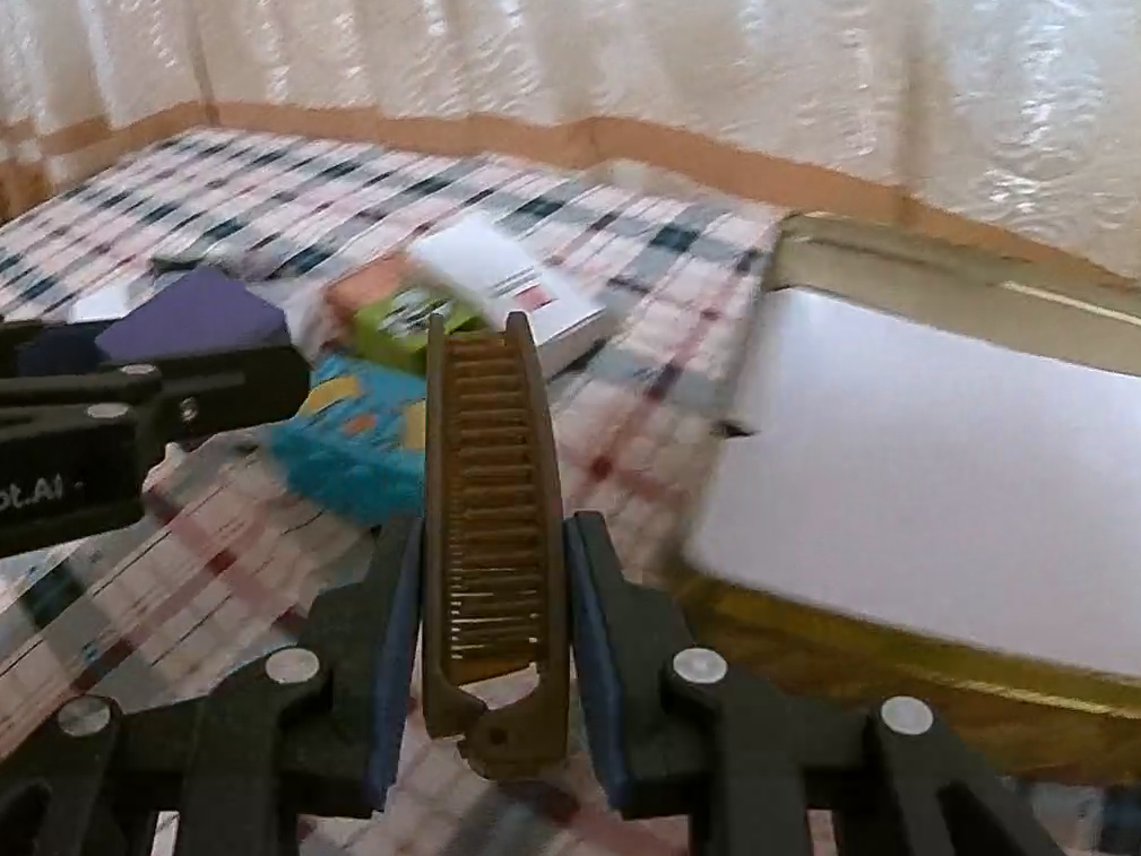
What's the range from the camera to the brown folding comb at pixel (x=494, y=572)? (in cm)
11.3 centimeters.
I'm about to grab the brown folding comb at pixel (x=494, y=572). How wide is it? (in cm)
2.3 centimeters.
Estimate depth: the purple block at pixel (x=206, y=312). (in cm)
16.4 centimeters.
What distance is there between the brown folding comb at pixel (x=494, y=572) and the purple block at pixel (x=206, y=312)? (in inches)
3.9 inches.
